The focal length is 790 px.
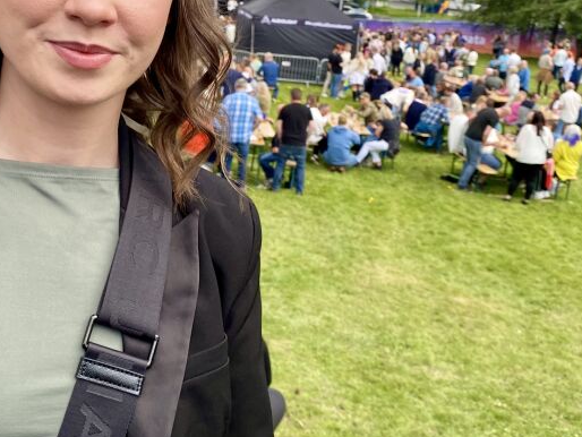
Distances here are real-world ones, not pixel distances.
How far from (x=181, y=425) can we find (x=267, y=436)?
0.32 m

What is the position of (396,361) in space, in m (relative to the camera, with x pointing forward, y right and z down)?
(6.84, 0.86, 1.18)

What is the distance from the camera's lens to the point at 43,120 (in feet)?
4.67

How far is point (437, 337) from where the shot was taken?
7484 mm

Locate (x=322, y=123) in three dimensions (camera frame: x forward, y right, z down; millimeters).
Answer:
(13673, 523, -1633)

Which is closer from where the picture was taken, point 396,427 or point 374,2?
point 396,427

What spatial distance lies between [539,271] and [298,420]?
17.2ft

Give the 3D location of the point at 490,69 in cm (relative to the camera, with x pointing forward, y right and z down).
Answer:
(2235, 546, -413)

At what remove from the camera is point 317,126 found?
44.3 feet

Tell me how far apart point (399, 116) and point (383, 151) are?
1.86 meters

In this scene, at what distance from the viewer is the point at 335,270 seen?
29.0 ft

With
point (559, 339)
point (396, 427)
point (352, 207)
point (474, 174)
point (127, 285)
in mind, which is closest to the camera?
point (127, 285)

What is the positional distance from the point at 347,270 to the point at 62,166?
7.54 meters

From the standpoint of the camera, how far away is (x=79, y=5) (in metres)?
1.26

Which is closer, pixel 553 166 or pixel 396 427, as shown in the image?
pixel 396 427

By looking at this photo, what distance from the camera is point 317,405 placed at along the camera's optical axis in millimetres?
5846

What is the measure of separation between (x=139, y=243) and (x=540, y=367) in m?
6.36

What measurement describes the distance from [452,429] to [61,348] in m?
4.94

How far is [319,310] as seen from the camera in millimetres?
7634

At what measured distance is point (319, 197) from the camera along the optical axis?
38.7ft

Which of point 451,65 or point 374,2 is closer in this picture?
point 451,65

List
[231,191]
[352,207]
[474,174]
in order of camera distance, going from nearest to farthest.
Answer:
1. [231,191]
2. [352,207]
3. [474,174]

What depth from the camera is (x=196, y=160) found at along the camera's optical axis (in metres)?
1.70
